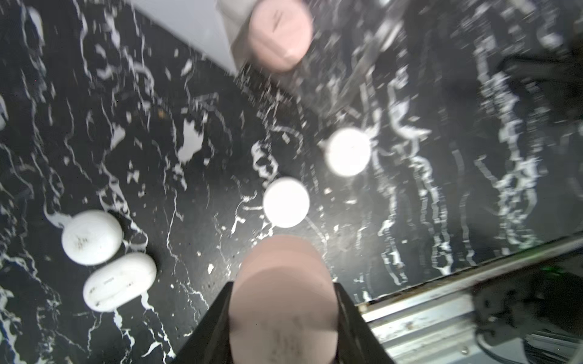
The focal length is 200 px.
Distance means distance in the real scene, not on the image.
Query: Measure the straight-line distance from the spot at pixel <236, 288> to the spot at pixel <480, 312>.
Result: The distance is about 0.333 m.
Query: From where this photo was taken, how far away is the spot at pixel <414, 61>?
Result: 0.242 m from the camera.
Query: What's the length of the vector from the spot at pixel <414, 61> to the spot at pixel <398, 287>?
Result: Just about 0.257 m.
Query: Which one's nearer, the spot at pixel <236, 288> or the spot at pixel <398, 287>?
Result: That's the spot at pixel <236, 288>.
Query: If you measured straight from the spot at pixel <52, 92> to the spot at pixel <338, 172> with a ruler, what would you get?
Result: It's about 0.307 m.
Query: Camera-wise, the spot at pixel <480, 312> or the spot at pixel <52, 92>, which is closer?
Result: It looks like the spot at pixel <52, 92> is nearer.
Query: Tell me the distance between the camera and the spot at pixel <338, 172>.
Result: Estimated at 0.220 m.
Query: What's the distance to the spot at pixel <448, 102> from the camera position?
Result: The camera is 0.247 m from the spot at pixel <448, 102>.
